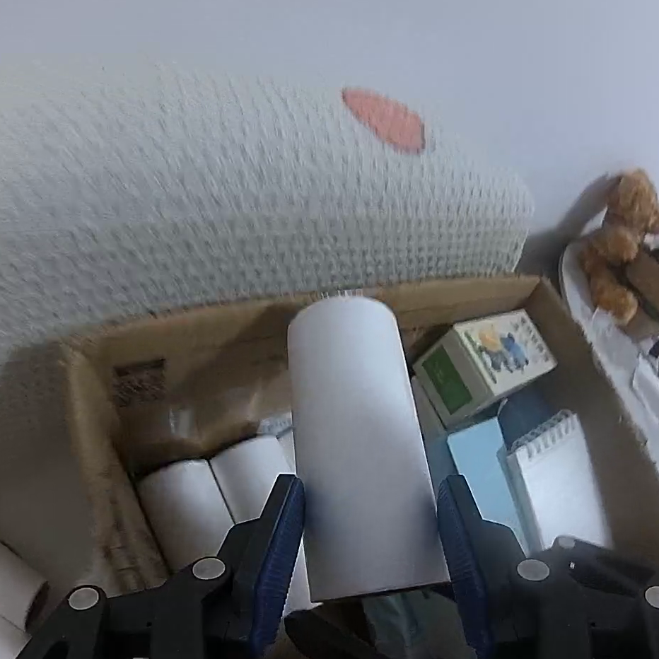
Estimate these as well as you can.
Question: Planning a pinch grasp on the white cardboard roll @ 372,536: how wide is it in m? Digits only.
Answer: 0.038

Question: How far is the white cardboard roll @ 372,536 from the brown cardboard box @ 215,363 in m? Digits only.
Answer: 0.102

